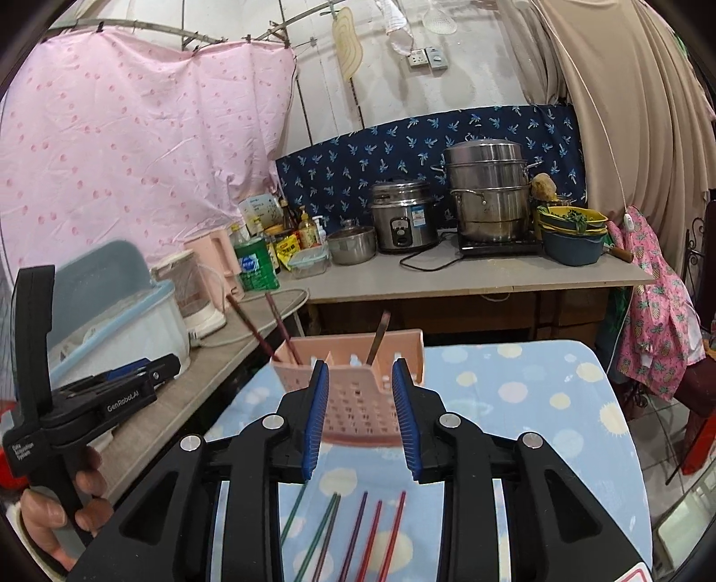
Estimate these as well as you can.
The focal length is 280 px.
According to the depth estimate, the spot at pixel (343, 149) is 44.3 inches from the camera.
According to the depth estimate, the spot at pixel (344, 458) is 13.2 inches from the camera.
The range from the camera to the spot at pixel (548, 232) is 25.9 inches.
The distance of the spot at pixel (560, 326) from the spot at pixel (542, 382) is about 19.5 inches.
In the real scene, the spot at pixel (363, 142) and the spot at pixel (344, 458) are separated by 46.5 inches, point to point.
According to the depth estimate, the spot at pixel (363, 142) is 42.6 inches from the camera.
